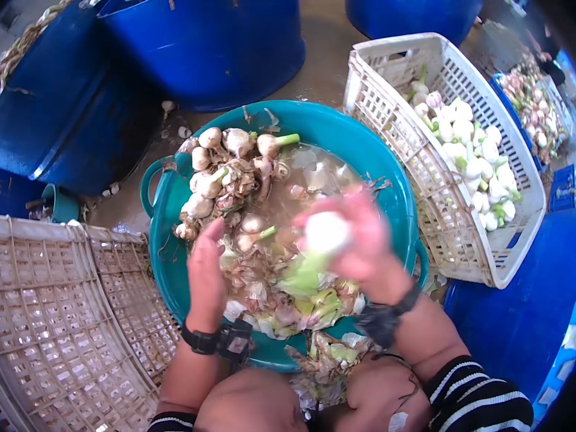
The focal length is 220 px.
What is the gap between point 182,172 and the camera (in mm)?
452

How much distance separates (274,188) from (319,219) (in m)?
0.277

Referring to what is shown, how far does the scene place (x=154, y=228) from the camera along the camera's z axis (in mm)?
417

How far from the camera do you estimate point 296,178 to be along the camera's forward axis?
0.502 meters

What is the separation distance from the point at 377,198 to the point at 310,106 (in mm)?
253

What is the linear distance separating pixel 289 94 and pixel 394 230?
0.514 m

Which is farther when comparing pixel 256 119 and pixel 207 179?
pixel 256 119

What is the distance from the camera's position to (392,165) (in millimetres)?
413

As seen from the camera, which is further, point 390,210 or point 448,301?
point 448,301

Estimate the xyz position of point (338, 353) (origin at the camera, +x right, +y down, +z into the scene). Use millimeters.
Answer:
(96, 248, 339)

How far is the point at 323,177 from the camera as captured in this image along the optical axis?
50.5cm

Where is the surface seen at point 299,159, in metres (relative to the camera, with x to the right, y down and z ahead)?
(0.028, -0.134, 0.510)

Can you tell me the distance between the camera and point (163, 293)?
389mm

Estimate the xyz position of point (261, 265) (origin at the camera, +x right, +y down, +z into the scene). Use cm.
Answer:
(-5.7, 10.8, 46.9)

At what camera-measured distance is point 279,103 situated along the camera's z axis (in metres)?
0.441

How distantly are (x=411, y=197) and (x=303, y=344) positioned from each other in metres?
0.375

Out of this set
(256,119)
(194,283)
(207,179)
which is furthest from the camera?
(256,119)

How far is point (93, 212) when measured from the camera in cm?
62.2

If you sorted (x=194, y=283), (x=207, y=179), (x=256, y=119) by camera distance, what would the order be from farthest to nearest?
(x=256, y=119)
(x=207, y=179)
(x=194, y=283)

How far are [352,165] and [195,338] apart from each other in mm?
466

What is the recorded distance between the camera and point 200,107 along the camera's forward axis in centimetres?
64.7

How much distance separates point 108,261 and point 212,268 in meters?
0.383

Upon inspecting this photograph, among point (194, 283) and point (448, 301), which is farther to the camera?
point (448, 301)
